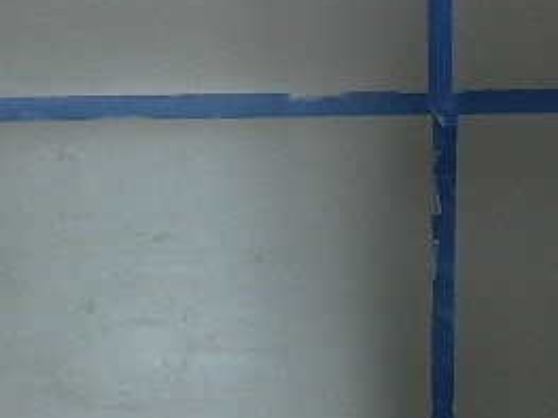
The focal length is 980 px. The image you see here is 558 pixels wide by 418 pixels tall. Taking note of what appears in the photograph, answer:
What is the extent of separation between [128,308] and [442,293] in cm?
13.5

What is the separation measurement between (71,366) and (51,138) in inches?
3.90

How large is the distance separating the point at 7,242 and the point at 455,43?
206 millimetres

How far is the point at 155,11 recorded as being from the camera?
1.334 ft

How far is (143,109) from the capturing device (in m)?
0.413

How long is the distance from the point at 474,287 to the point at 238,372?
0.355ft

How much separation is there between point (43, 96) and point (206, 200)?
80 millimetres

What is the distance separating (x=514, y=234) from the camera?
41.2cm

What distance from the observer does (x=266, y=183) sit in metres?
0.414

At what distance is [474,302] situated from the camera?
41.7 cm

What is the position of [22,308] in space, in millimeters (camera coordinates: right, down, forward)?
(-111, 43, 428)

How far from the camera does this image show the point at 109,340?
428 millimetres

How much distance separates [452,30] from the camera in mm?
401

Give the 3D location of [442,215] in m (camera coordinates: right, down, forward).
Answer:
(0.069, 0.003, 0.412)

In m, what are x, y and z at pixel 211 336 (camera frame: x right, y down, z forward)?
(-0.029, 0.055, 0.426)

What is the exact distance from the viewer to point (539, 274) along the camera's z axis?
0.414m

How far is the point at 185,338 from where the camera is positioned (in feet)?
1.398

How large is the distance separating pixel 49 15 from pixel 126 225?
0.092m
